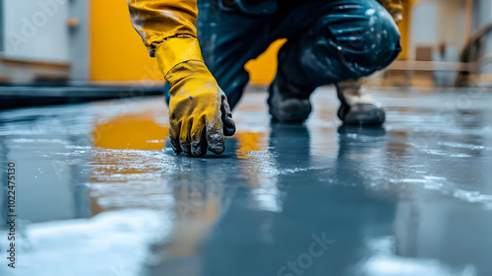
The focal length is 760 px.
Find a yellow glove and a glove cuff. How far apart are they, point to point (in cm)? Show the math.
Yellow glove: at (194, 100), depth ≈ 144.1 cm
Glove cuff: at (177, 52), depth ≈ 150.4 cm
Offset across the image ≈ 10.3 cm
Depth offset = 150.4 − 144.1 = 6.3 cm
Straight-line distance = √(offset across the image² + depth offset²) = √(10.3² + 6.3²) = 12.1 cm
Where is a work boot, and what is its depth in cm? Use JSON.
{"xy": [358, 104], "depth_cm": 211.5}
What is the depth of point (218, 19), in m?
1.968
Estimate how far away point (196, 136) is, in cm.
145.3
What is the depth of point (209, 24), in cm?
197.5
